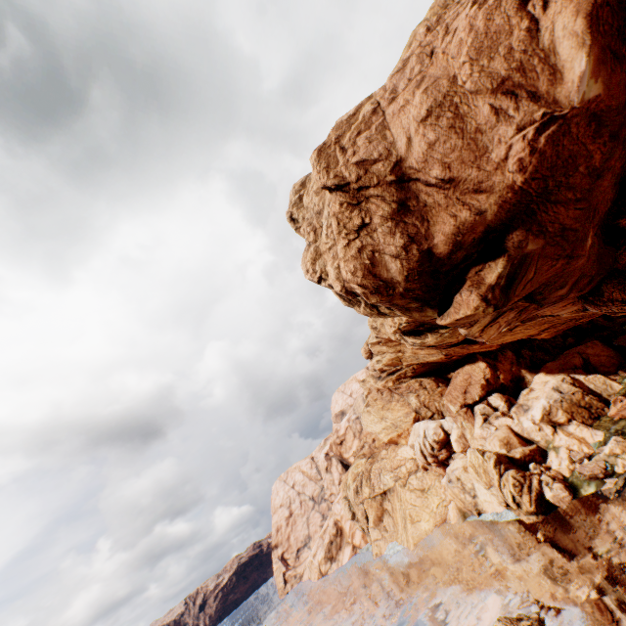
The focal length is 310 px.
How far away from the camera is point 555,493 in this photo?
3253 cm

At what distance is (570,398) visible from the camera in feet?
126

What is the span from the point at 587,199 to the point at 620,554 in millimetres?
25929

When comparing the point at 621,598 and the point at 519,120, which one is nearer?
the point at 519,120

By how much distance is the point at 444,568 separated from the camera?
38531 millimetres

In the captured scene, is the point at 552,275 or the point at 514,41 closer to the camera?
the point at 514,41

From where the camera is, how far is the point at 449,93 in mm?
14656

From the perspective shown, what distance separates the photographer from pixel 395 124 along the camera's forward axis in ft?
55.7

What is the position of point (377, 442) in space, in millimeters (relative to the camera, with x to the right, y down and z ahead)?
(16170, 32711, 79000)

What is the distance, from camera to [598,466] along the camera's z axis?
105ft

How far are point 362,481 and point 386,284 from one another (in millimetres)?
64432

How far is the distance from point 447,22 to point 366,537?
292 ft

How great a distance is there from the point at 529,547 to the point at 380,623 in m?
20.9

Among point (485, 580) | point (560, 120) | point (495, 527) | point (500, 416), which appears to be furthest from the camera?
point (500, 416)

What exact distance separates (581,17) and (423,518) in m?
63.8

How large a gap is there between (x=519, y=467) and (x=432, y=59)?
42.5 metres

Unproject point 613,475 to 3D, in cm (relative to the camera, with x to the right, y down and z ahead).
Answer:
(2964, 1605, 3084)

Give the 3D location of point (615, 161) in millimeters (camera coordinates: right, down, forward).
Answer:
(14704, -7340, 15203)

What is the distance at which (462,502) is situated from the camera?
46719 mm

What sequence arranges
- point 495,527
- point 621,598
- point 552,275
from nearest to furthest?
point 552,275, point 621,598, point 495,527

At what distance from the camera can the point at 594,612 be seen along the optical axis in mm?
20328

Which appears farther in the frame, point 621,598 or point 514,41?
point 621,598

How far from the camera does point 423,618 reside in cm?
3278
